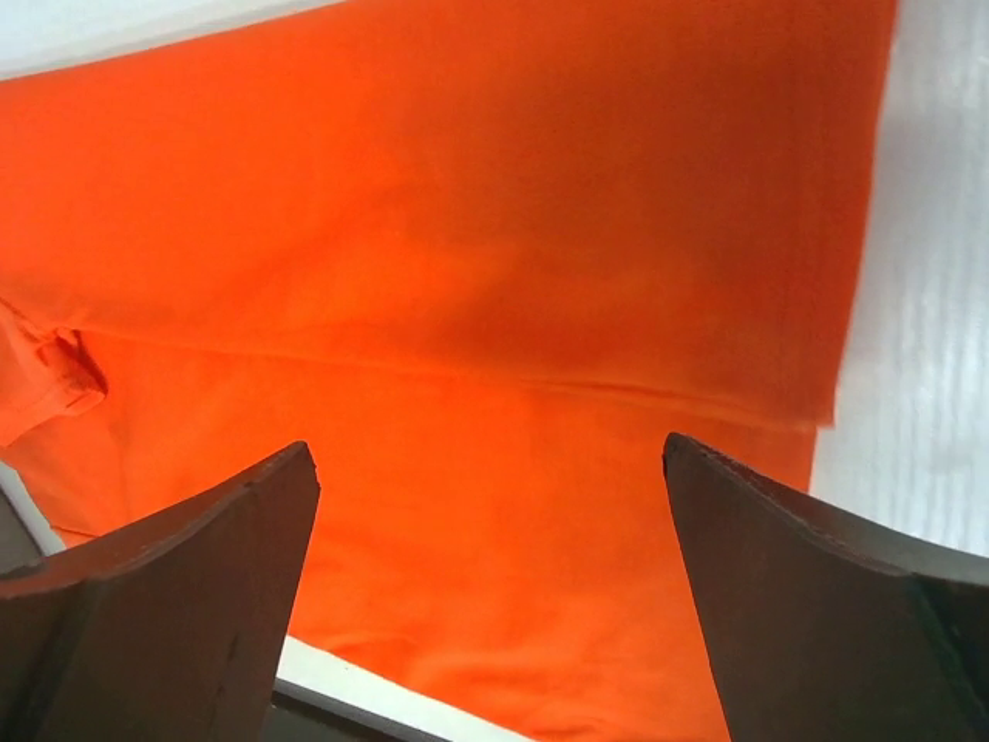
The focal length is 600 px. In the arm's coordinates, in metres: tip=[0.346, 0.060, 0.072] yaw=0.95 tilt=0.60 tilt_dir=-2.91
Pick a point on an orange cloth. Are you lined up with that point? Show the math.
Orange cloth: pixel (472, 248)
Where the gripper would land if lowered straight down: (579, 353)
Offset right in the image ≈ -0.040 m
Offset up in the image ≈ 0.029 m
Image right, in the arm's axes = (cos(yaw), sin(yaw)) = (cos(0.95), sin(0.95)) = (0.582, 0.813)
Image up, in the arm's axes = (-sin(yaw), cos(yaw)) = (-0.813, 0.582)
Move = offset right × image right + offset up × image up = -0.040 × (0.582, 0.813) + 0.029 × (-0.813, 0.582) = (-0.047, -0.016) m
New position = tip + move = (0.346, 0.060) + (-0.047, -0.016) = (0.299, 0.044) m
Length of the move = √((-0.047)² + (-0.016)²) = 0.050 m
Lined up (within 0.02 m)? 0.050 ≥ 0.02, so no
